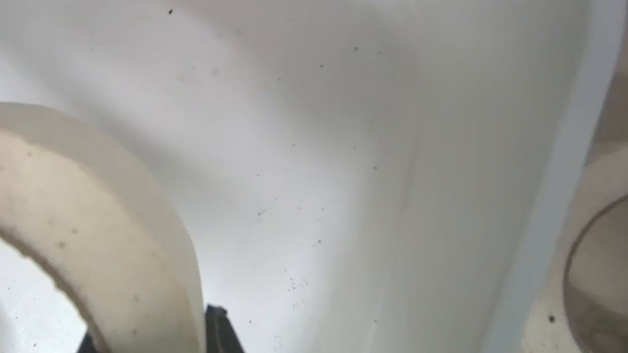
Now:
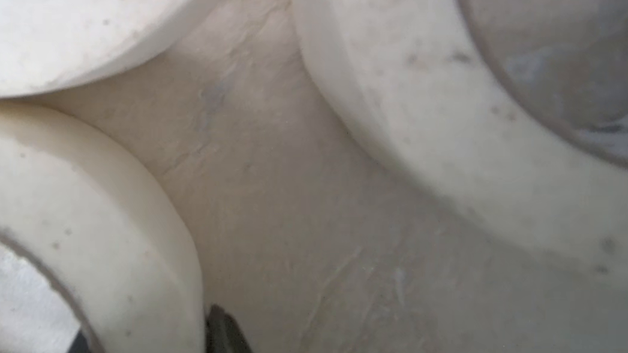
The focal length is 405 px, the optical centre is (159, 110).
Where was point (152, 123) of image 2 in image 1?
out of view
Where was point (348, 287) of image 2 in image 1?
out of view
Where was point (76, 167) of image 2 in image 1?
moved
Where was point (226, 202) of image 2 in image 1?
out of view
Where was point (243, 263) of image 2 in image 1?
out of view
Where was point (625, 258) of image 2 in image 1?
out of view
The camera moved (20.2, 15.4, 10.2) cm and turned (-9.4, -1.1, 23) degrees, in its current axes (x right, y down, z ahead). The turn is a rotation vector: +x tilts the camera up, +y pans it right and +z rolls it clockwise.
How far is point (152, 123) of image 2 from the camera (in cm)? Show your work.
Same point in image 1: out of view, so can't triangulate
Depth by eye ≈ 10.9 cm
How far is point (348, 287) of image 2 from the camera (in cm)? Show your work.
Same point in image 1: out of view, so can't triangulate
Depth by eye ≈ 10.5 cm
